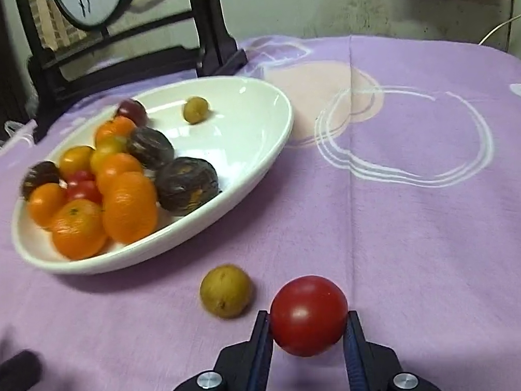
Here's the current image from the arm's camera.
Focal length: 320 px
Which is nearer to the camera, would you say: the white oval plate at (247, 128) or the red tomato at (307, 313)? The nearer one is the red tomato.
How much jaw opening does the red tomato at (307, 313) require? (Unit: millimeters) I'd put it at 27 mm.
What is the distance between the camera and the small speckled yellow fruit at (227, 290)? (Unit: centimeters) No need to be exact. The small speckled yellow fruit at (227, 290) sits about 14 cm away.
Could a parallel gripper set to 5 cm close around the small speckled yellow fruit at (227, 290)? yep
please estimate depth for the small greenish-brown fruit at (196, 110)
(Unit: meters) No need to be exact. Roughly 0.27 m.
